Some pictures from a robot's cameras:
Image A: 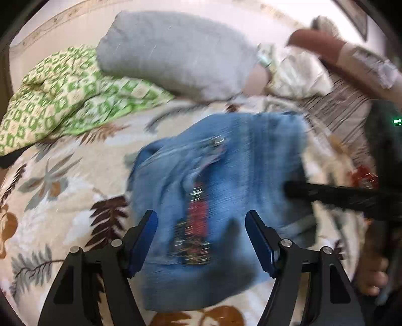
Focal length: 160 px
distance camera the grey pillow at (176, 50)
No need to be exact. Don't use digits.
Thirty-five centimetres.

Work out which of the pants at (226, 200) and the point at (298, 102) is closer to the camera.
The pants at (226, 200).

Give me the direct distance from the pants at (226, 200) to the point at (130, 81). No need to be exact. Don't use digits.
Forty-five centimetres.

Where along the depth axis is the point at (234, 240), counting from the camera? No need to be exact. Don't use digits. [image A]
Twelve centimetres.

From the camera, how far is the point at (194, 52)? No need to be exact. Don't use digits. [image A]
Thirty-six centimetres.

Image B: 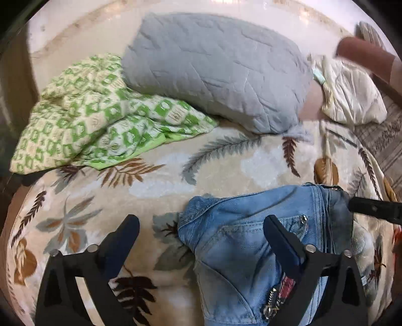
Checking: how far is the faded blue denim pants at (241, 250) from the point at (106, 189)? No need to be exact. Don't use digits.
Twenty-five centimetres.

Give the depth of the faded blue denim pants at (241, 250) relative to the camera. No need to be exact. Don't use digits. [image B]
Thirteen centimetres.

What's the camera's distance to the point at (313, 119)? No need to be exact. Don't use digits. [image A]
Forty-nine centimetres.

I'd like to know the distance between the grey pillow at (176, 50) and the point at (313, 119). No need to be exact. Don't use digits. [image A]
Fifty-eight centimetres.

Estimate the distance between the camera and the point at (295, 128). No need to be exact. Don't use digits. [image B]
Thirty-seven centimetres.

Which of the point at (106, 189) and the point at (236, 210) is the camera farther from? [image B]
The point at (106, 189).

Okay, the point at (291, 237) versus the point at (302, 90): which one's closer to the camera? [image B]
The point at (291, 237).

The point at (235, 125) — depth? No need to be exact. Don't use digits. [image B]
Forty centimetres.

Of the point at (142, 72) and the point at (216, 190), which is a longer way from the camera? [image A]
The point at (142, 72).

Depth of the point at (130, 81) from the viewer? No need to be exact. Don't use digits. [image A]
Thirty-seven centimetres.

